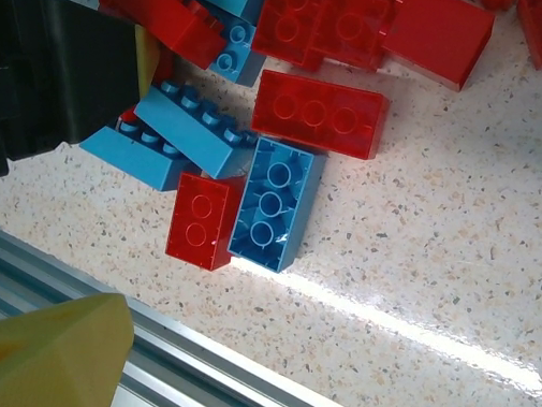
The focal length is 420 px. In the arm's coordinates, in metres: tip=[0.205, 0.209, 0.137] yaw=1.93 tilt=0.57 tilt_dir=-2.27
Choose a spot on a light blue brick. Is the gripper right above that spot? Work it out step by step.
Light blue brick: at (282, 183)
Where the gripper would land: (412, 231)
Gap right in the picture ~ -0.062 m
Gap up in the picture ~ 0.025 m
Picture right, in the arm's axes = (cos(yaw), sin(yaw)) = (cos(1.93), sin(1.93)) = (-0.352, 0.936)
Picture up, in the arm's axes = (-sin(yaw), cos(yaw)) = (-0.936, -0.352)
Move = gap right * picture right + gap up * picture up = -0.062 * (-0.352, 0.936) + 0.025 * (-0.936, -0.352) = (-0.002, -0.067) m
New position = tip + move = (0.205, 0.209) + (-0.002, -0.067) = (0.203, 0.142) m
Distance to move = sqrt((-0.002)**2 + (-0.067)**2) = 0.067 m
Lined up (within 0.02 m)? 0.067 >= 0.02, so no
